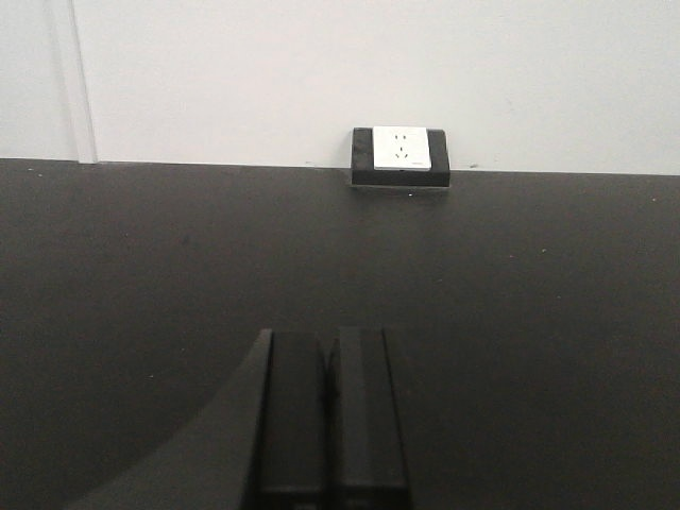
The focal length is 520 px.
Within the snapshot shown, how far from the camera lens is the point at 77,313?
445 millimetres

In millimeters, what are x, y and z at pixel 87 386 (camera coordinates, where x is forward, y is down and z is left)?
(365, 107, 167)

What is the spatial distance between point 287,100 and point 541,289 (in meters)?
0.483

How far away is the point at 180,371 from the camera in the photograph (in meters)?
0.381

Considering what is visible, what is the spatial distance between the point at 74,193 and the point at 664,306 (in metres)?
0.703

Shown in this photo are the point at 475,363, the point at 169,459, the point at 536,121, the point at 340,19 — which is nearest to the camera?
the point at 169,459

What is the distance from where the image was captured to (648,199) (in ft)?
2.449

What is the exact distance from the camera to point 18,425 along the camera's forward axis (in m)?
0.329

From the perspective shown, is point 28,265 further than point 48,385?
Yes

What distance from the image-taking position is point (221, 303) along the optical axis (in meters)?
0.468

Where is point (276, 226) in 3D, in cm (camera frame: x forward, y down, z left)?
(62.7, -0.6, 6.3)

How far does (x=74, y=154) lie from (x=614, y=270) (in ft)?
2.583

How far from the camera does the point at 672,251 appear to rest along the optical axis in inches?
23.32

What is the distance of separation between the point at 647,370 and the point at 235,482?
1.380ft

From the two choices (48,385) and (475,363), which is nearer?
(48,385)

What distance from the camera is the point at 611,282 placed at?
52.3 centimetres

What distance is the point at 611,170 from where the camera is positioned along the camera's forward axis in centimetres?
85.1

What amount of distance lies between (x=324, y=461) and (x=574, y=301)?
0.469 metres

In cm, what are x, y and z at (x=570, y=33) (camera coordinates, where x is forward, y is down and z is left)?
(76.3, -28.7, -34.9)

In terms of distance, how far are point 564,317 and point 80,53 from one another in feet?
2.446

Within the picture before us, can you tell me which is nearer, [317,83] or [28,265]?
[28,265]

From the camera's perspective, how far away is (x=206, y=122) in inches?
32.59

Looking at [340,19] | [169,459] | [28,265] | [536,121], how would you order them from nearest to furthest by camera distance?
[169,459] → [28,265] → [340,19] → [536,121]
